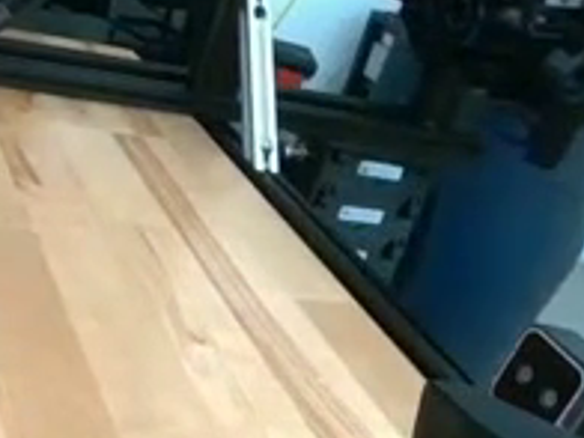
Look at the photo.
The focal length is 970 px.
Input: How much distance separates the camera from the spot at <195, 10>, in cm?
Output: 85.3 cm or so.
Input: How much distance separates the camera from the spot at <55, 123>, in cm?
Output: 72.0 cm or so.
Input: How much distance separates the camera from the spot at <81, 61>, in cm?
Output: 83.9 cm or so.
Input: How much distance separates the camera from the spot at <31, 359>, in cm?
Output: 41.0 cm or so.
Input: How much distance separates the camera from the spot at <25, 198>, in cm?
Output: 57.1 cm or so.
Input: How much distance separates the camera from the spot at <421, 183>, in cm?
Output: 95.3 cm or so.
